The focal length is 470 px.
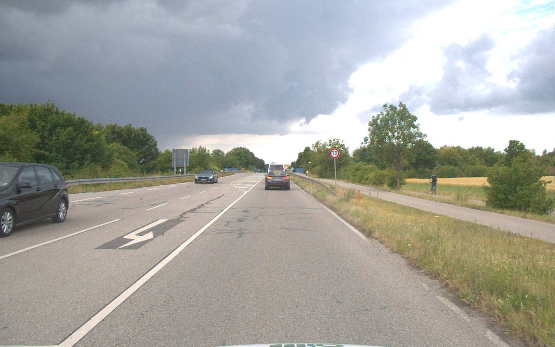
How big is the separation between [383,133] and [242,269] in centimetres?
3131

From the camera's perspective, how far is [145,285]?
6.07m

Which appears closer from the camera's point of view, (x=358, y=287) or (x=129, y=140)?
(x=358, y=287)

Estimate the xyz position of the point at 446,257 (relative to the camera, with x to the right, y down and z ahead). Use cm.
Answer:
(256, 128, 726)

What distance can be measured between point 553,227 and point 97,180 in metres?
26.1

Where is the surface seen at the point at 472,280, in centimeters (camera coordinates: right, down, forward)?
(239, 131, 586)

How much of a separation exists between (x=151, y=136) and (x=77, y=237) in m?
63.7

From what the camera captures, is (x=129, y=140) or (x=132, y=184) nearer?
(x=132, y=184)

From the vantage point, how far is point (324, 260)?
7.90m

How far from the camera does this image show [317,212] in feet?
54.0

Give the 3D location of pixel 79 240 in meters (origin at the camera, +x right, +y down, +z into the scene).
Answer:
(-4.18, 1.38, 9.63)

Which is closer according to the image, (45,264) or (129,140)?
(45,264)

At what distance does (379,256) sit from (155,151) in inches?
2609

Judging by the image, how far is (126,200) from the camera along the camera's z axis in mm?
21468

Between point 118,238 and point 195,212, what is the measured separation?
591 cm

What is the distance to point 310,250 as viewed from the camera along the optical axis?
8.88 metres

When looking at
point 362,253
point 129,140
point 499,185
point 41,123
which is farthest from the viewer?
point 129,140

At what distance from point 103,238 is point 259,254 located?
380cm

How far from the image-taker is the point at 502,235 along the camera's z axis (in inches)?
424

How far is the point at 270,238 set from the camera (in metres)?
10.3

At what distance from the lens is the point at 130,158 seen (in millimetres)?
61968

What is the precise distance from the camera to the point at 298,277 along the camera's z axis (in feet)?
21.9

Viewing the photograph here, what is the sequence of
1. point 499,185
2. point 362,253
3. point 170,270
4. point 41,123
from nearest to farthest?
point 170,270 < point 362,253 < point 499,185 < point 41,123
